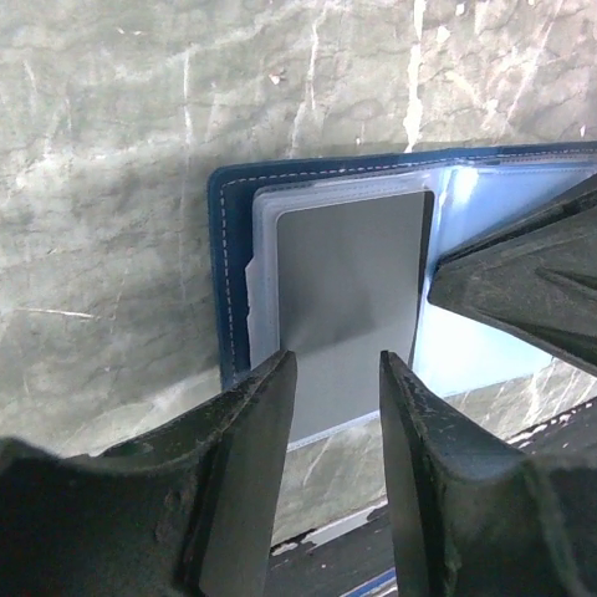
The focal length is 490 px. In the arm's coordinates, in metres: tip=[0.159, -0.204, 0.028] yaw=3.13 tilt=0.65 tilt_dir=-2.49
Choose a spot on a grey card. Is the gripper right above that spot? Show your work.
Grey card: at (350, 258)
Spot straight below the gripper: (327, 334)
Error right in the picture ≈ 0.008 m
Error up in the picture ≈ 0.027 m
Picture right, in the arm's axes = (cos(yaw), sin(yaw)) = (cos(3.13), sin(3.13)) = (-1.000, 0.012)
Picture up, in the arm's axes = (-sin(yaw), cos(yaw)) = (-0.012, -1.000)
Move = error right * picture right + error up * picture up = 0.008 * (-1.000, 0.012) + 0.027 * (-0.012, -1.000) = (-0.008, -0.027) m
Goal = tip + move = (0.159, -0.204) + (-0.008, -0.027) = (0.151, -0.231) m
Distance to move = sqrt((-0.008)^2 + (-0.027)^2) = 0.028 m
Lined up (within 0.02 m)? 0.028 >= 0.02, so no
